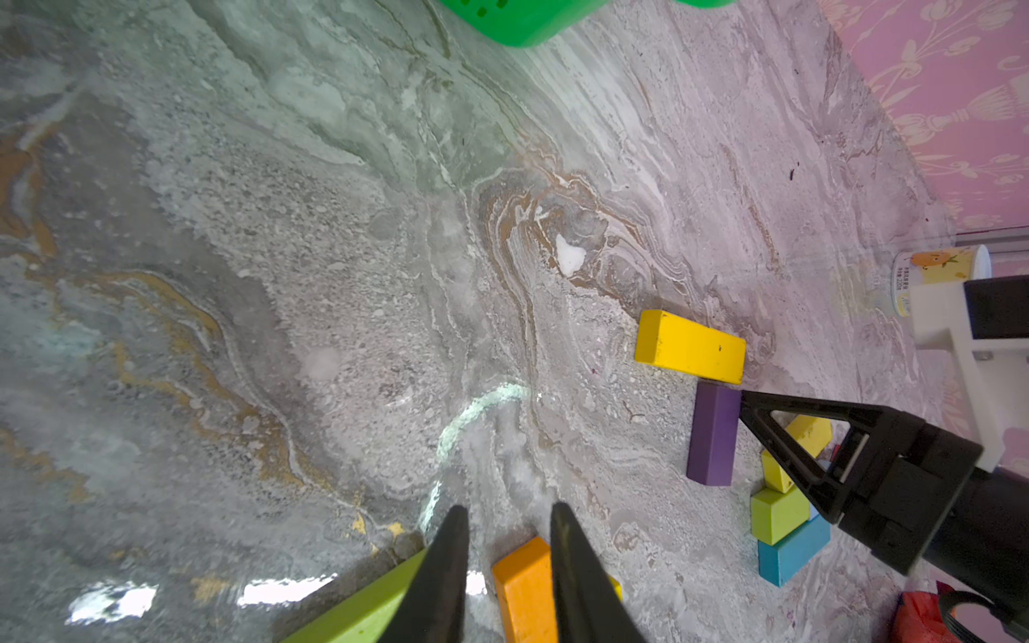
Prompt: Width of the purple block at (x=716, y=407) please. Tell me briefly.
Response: Around 3.0cm across.

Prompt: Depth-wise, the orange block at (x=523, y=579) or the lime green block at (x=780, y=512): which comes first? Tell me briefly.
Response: The orange block, I think.

